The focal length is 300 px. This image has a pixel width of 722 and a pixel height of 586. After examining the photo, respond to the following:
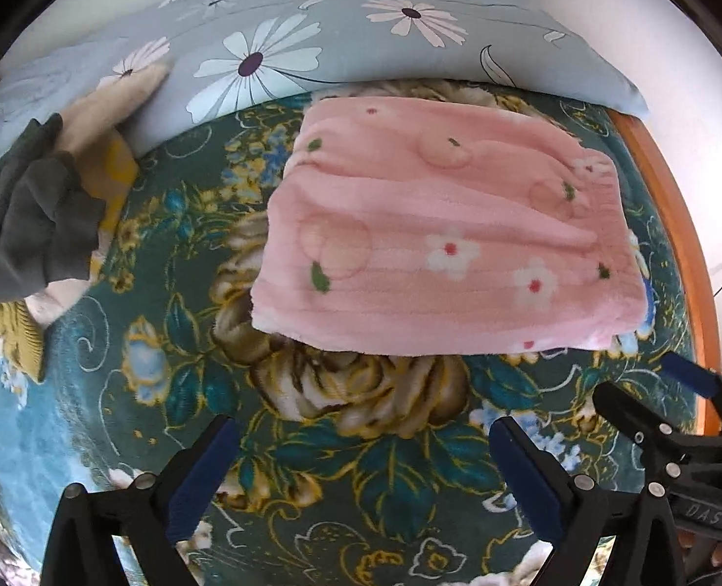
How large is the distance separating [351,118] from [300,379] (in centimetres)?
20.1

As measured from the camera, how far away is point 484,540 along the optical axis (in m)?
0.186

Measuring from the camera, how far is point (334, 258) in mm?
156

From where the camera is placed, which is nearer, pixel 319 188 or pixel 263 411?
pixel 319 188

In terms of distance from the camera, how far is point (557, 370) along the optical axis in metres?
0.226

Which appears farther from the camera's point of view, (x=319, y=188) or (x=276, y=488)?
(x=276, y=488)

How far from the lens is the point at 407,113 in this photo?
200mm

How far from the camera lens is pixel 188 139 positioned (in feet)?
0.927

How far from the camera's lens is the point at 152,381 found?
22.2cm

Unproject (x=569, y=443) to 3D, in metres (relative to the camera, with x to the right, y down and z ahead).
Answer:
(0.198, 0.134, 0.207)

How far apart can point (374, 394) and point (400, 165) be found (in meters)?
0.166

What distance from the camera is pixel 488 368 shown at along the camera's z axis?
0.227 m

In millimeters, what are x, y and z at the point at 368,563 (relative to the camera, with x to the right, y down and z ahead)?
(7, 232, 182)

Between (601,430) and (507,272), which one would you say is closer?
(507,272)

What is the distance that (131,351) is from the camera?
22.8 cm

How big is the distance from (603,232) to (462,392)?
0.554 ft

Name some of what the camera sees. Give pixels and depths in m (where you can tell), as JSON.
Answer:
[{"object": "dark green floral blanket", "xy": [346, 473], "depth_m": 0.205}, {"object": "white wall", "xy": [688, 83]}, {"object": "grey-blue daisy-print pillow", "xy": [337, 38]}]

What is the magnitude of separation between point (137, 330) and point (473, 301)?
0.290 metres
